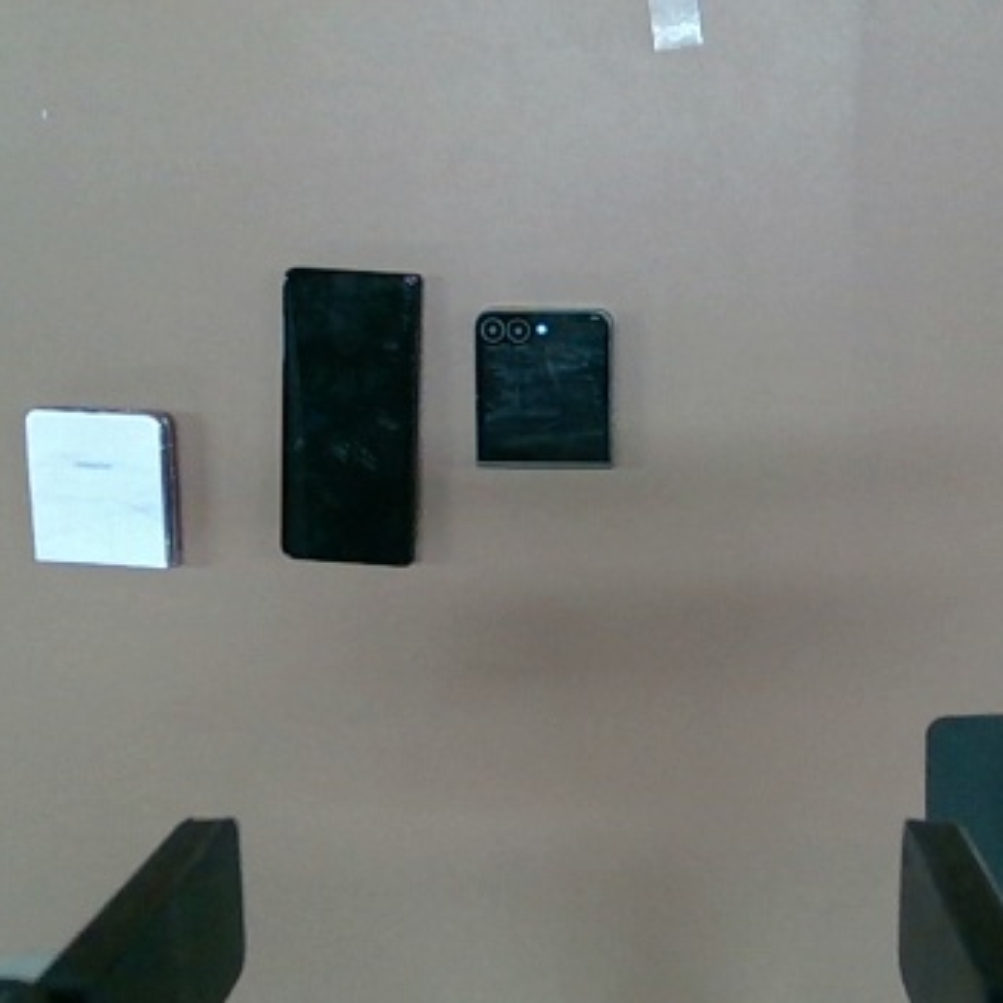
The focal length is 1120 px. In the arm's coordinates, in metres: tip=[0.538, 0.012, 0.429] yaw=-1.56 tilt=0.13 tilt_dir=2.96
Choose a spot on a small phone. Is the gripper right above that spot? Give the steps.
Small phone: at (540, 361)
Spot straight below the gripper: (642, 368)
Offset right in the image ≈ -0.054 m
Offset up in the image ≈ 0.006 m
Image right, in the arm's axes = (cos(yaw), sin(yaw)) = (cos(-1.56), sin(-1.56)) = (0.011, -1.000)
Image up, in the arm's axes = (-sin(yaw), cos(yaw)) = (1.000, 0.011)
Move = offset right · image right + offset up · image up = -0.054 · (0.011, -1.000) + 0.006 · (1.000, 0.011) = (0.005, 0.054) m
Goal = tip + move = (0.538, 0.012) + (0.005, 0.054) = (0.543, 0.066) m
Length of the move = √(0.005² + 0.054²) = 0.054 m
Lined up (within 0.02 m)? 0.054 ≥ 0.02, so no
